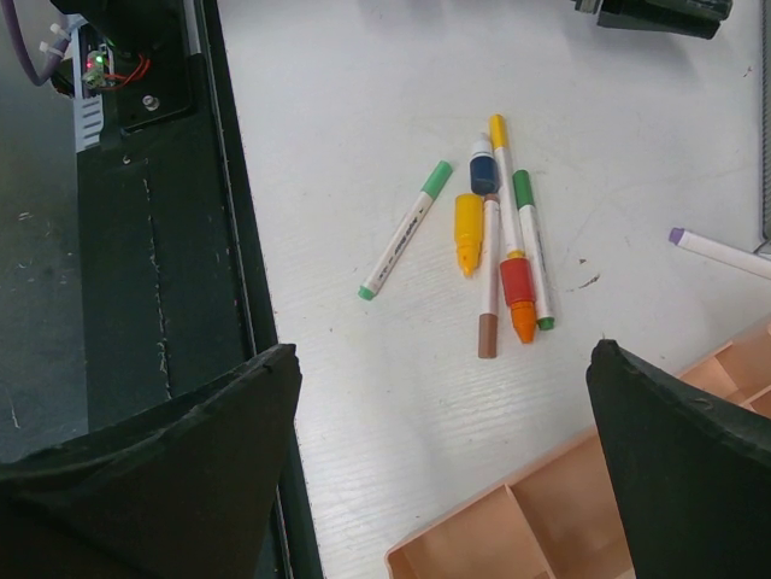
The yellow marker @ (470, 202) — left of the gripper or not? Return JSON.
Answer: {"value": false}
